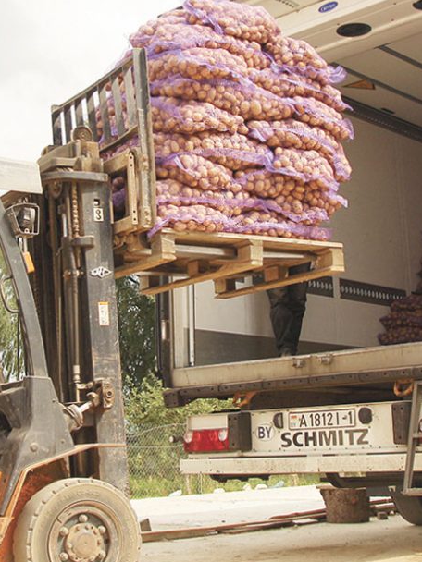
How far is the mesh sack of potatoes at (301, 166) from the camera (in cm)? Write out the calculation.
Opposite edges: (273, 158), (339, 183)
Real size ≈ 38.7 cm
Size in pixels = √((339 − 273)² + (183 − 158)²) = 71 px
Focal length ≈ 1000 px
Depth = focal length × real size / size in pixels = 1000 × 38.7 / 71 = 545.1 cm
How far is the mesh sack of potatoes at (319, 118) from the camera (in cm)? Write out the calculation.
Opposite edges: (286, 99), (353, 132)
Real size ≈ 43.3 cm
Size in pixels = √((353 − 286)² + (132 − 99)²) = 75 px
Depth = focal length × real size / size in pixels = 1000 × 43.3 / 75 = 577.3 cm
